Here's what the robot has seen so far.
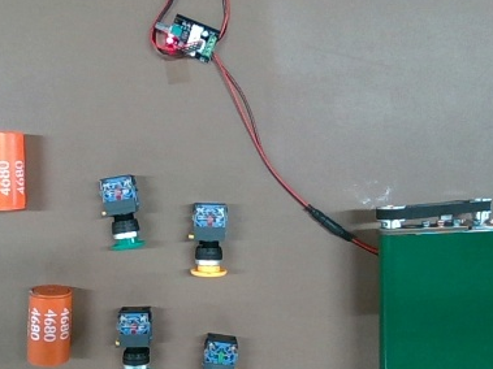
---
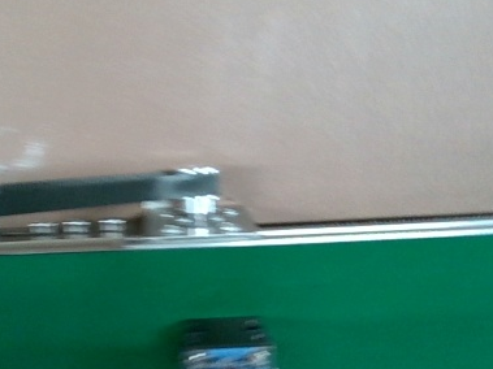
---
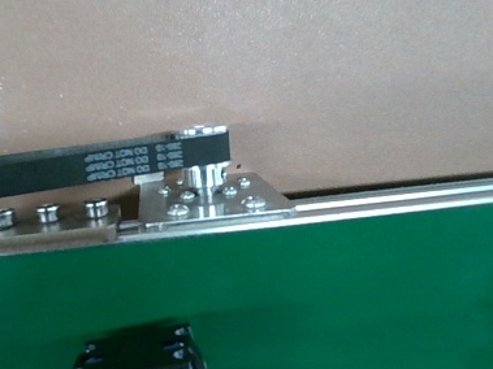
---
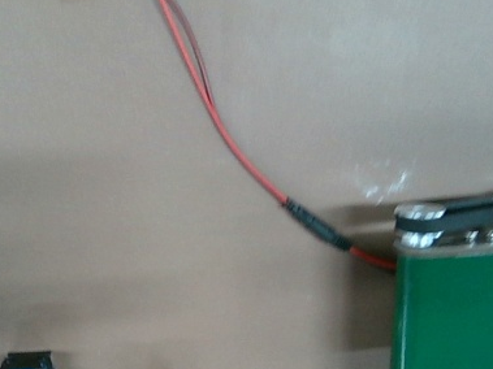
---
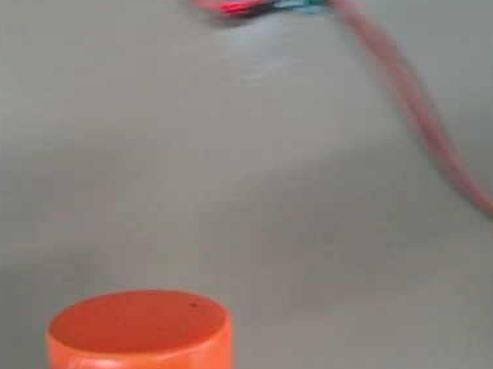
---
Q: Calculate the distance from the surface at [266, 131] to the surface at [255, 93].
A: about 0.8 in
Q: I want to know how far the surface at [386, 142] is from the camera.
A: about 11.0 in
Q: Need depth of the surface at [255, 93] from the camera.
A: about 10.3 in
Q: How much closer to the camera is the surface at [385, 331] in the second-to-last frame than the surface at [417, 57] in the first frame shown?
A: 6.4 in
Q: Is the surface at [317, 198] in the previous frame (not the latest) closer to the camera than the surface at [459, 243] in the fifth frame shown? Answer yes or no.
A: no
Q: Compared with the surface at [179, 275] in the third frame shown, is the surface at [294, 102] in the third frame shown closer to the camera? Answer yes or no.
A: no
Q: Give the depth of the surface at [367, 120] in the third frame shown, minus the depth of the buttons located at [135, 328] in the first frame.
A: -11.5 in
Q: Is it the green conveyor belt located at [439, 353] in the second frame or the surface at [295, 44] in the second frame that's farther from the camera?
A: the surface at [295, 44] in the second frame
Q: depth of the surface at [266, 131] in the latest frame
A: about 10.5 in
